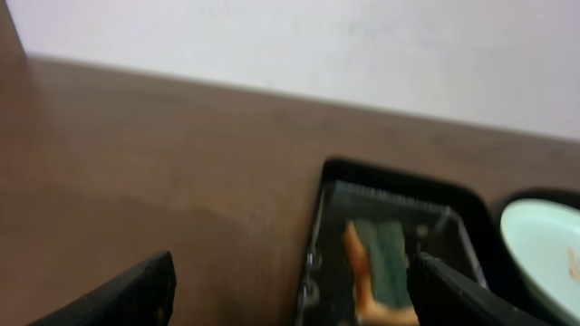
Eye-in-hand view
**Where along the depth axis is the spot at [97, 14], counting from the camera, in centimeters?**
Estimated at 52.5 cm.

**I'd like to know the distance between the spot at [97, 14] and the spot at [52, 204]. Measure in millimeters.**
Looks like 406 mm.

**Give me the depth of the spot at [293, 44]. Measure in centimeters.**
About 54.1 cm.

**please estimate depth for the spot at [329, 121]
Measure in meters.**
I'd estimate 0.526 m.

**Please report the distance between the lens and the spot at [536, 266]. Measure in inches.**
Somewhere near 11.9 in.

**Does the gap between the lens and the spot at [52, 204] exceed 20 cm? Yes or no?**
Yes

